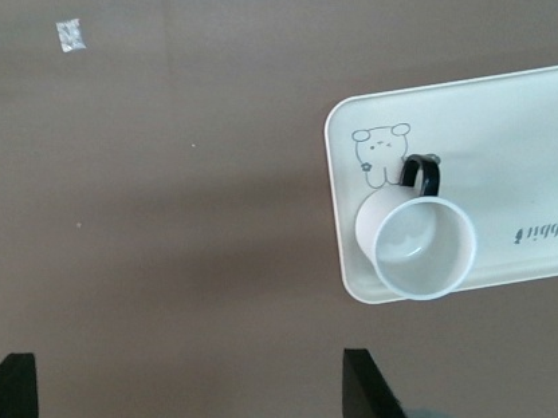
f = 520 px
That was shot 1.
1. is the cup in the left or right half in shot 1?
right
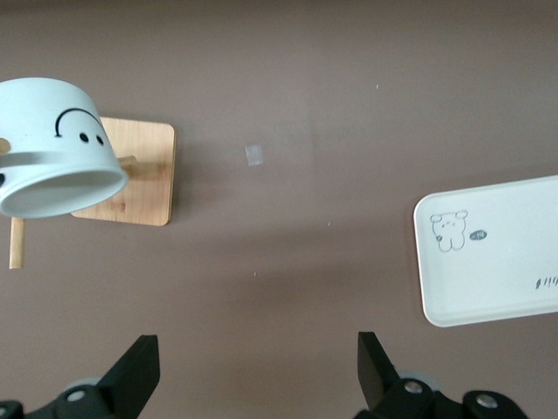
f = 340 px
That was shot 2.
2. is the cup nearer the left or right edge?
left
